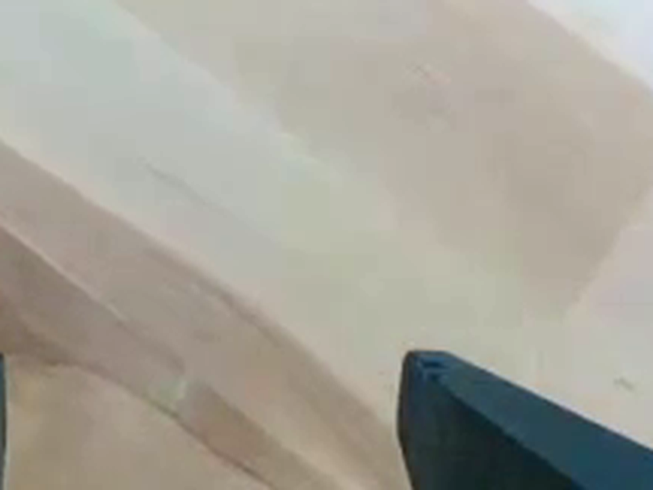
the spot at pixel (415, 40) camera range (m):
0.183
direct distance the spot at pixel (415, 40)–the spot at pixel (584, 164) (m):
0.037
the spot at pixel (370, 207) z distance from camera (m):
0.177
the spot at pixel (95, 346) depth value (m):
0.167
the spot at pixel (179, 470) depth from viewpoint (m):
0.166
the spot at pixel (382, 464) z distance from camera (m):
0.172
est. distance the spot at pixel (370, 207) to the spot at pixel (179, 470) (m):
0.056
